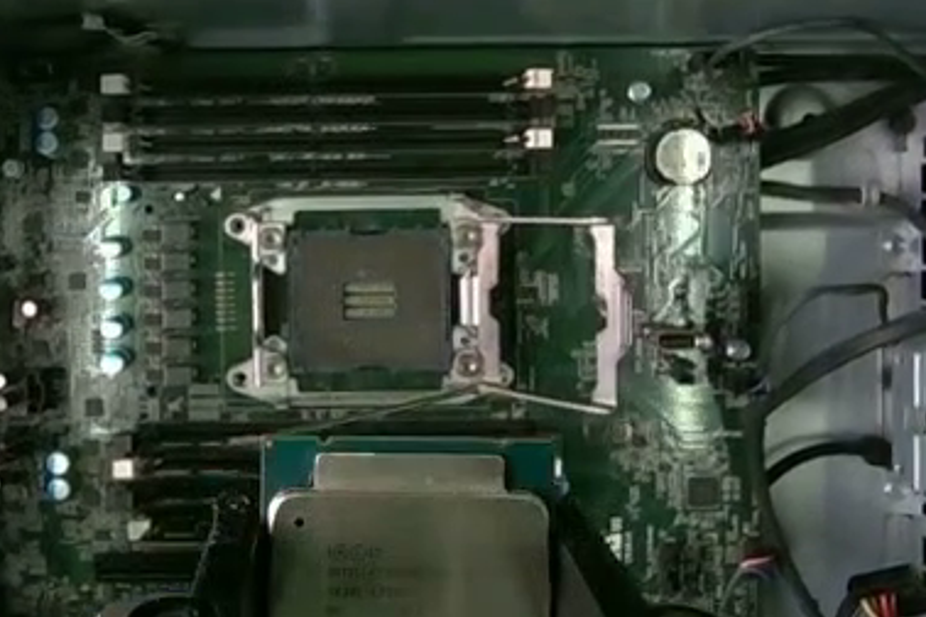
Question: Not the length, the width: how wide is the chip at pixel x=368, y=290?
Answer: 5.7 cm

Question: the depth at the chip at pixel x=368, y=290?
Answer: 35.0 cm

